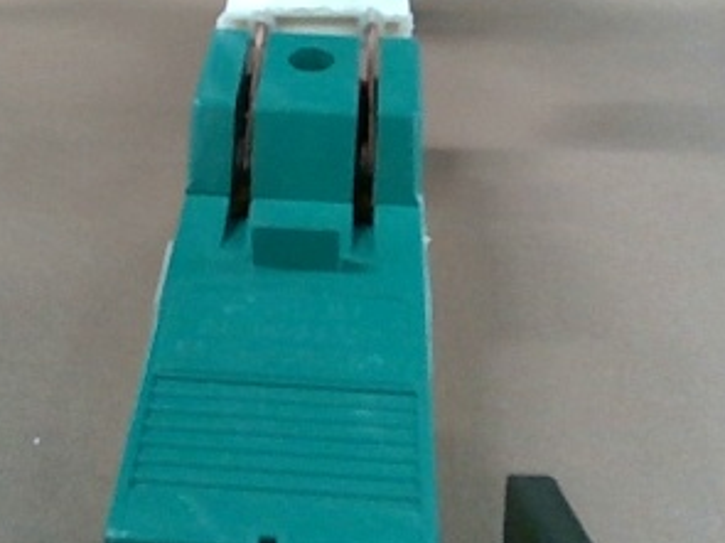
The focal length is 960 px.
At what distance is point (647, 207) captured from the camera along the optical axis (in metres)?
0.226

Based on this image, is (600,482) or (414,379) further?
(600,482)

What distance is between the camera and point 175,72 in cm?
25.9

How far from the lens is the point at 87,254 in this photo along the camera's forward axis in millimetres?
203

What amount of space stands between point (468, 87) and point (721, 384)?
108mm

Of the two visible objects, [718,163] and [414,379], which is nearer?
[414,379]

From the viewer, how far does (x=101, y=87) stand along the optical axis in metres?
0.251

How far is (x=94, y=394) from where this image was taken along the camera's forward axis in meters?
0.176

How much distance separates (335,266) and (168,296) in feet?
0.091

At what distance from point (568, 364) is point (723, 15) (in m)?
0.163

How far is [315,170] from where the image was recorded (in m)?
0.167

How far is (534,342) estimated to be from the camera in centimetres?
19.3

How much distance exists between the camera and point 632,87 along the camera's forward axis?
265 millimetres

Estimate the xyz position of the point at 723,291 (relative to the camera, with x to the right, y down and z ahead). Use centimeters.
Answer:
(7.5, 0.4, 20.7)

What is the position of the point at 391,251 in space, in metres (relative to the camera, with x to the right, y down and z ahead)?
(0.005, -0.004, 0.162)

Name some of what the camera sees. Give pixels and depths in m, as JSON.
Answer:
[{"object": "block", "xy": [288, 357], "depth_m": 0.144}]

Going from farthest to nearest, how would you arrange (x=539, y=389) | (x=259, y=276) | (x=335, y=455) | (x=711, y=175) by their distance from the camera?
(x=711, y=175), (x=539, y=389), (x=259, y=276), (x=335, y=455)

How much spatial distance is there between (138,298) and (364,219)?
0.180 ft
